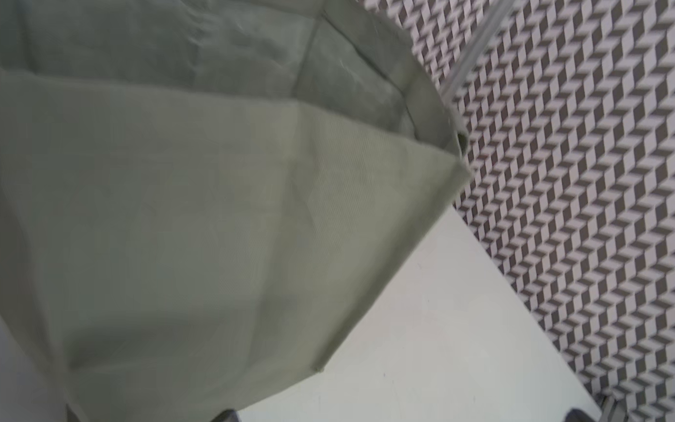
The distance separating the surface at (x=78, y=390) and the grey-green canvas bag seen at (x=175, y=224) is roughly 0.120m.
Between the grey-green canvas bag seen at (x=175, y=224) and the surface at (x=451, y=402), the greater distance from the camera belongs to the surface at (x=451, y=402).
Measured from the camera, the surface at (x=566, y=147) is 0.607m away.
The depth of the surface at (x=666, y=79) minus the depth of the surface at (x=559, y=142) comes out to -0.136m.
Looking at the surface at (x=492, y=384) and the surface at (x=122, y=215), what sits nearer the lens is the surface at (x=122, y=215).
